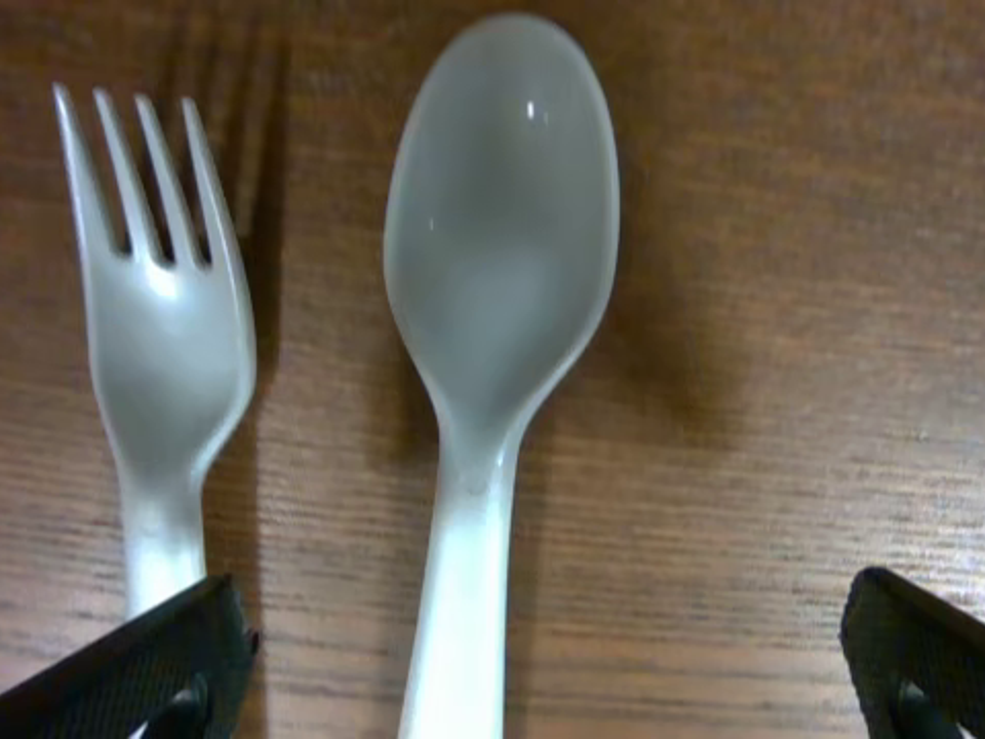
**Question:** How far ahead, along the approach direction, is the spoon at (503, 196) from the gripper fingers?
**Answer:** 2.6 cm.

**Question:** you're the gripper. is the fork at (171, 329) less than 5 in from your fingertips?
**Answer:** Yes.

